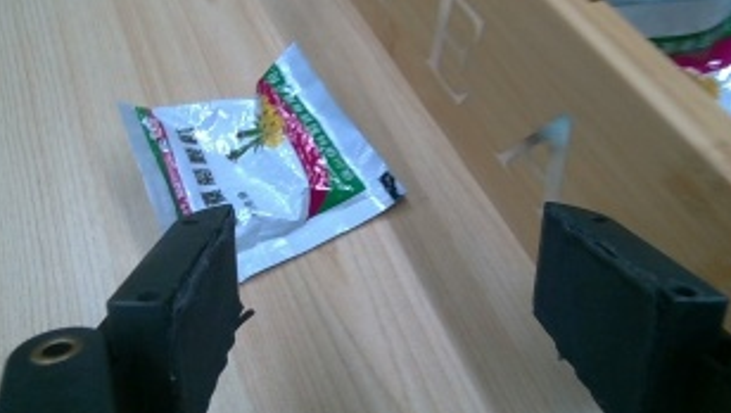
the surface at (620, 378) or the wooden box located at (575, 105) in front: the surface at (620, 378)
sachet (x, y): (257, 167)
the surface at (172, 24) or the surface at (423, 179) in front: the surface at (423, 179)
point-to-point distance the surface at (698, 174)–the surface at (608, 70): 29 millimetres
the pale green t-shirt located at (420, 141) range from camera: can't see any pale green t-shirt
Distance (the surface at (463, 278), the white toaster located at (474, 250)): not in frame
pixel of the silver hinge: silver hinge not visible
